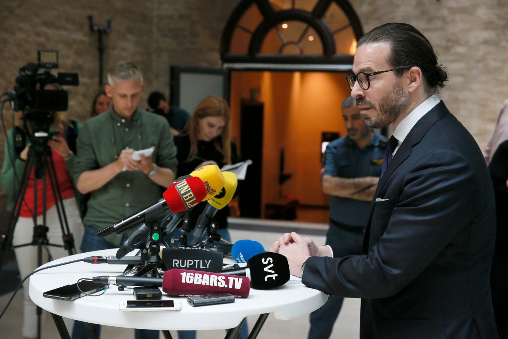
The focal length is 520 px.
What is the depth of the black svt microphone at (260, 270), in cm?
160.6
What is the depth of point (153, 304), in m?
1.389
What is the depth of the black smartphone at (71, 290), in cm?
149.6
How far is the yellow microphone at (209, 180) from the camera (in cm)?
171.3
